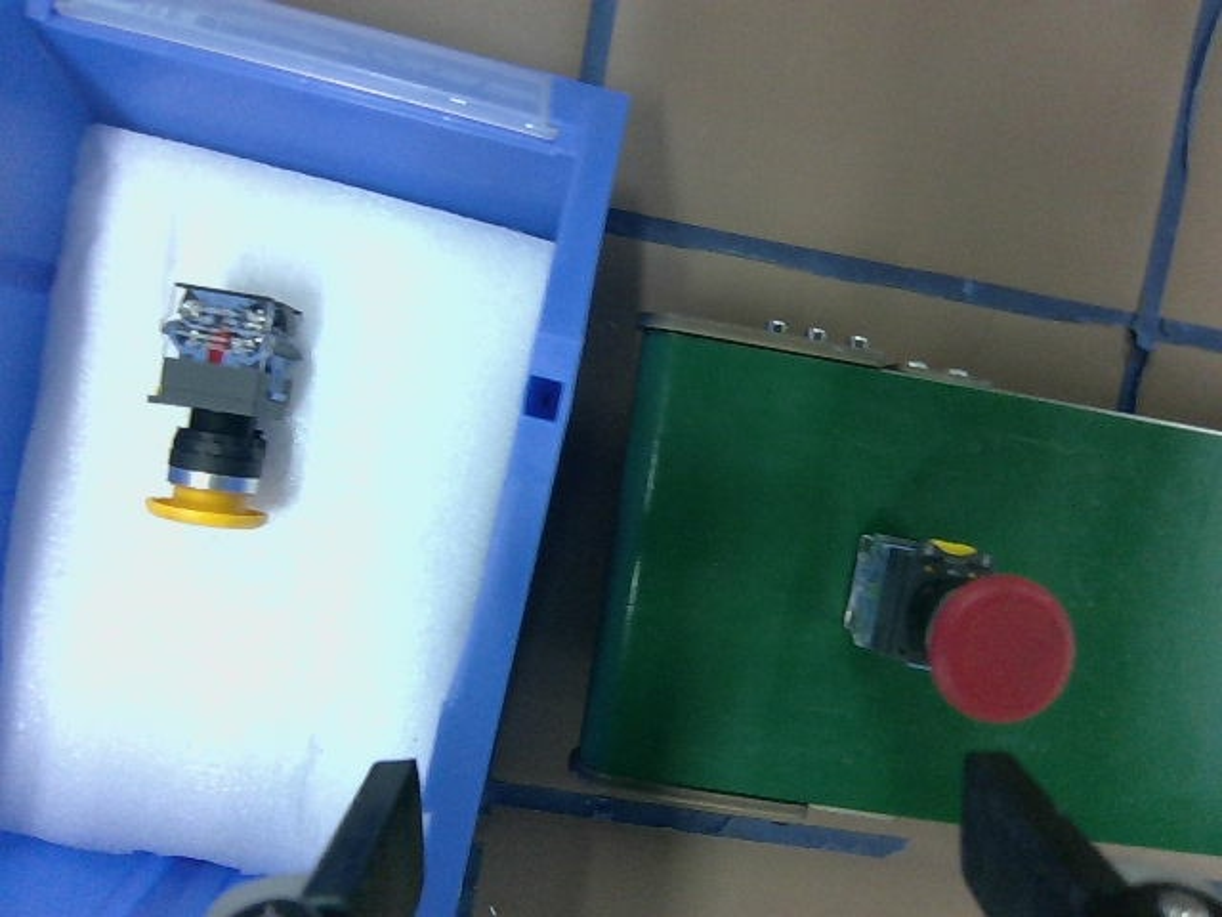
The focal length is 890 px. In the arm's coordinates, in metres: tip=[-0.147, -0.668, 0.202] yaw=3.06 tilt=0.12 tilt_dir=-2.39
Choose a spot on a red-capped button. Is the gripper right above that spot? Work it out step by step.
Red-capped button: at (999, 631)
Going straight down, the gripper lands at: (625, 623)
Gap right in the image ≈ 0.095 m
Gap up in the image ≈ 0.009 m
Image right, in the arm's axes = (cos(yaw), sin(yaw)) = (cos(3.06), sin(3.06)) = (-0.997, 0.082)
Image up, in the arm's axes = (-sin(yaw), cos(yaw)) = (-0.082, -0.997)
Move = gap right · image right + gap up · image up = 0.095 · (-0.997, 0.082) + 0.009 · (-0.082, -0.997) = (-0.095, -0.001) m
New position = tip + move = (-0.147, -0.668) + (-0.095, -0.001) = (-0.242, -0.669) m
Distance to move = √((-0.095)² + (-0.001)²) = 0.095 m
Lined up (within 0.02 m)? 0.095 ≥ 0.02, so no
